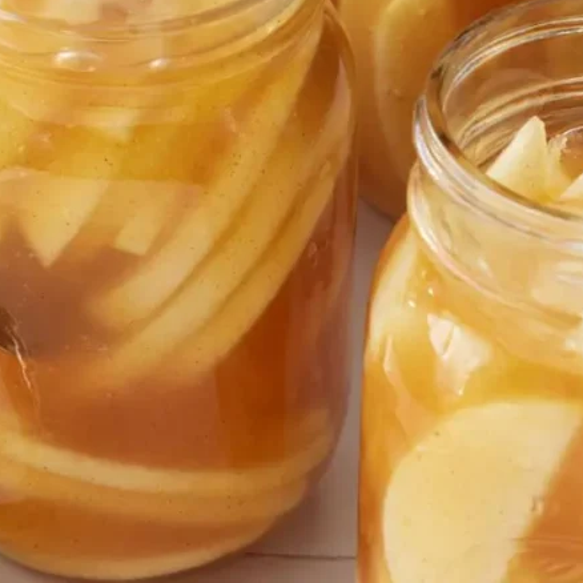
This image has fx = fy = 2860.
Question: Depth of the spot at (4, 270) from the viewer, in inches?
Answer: 19.1 inches

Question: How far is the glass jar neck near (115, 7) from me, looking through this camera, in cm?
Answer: 46.4 centimeters

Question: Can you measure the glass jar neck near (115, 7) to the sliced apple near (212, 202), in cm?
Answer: 3.9 centimeters

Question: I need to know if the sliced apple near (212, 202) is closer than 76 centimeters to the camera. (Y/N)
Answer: Y

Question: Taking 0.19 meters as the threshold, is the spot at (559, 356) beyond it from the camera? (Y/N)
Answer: Y

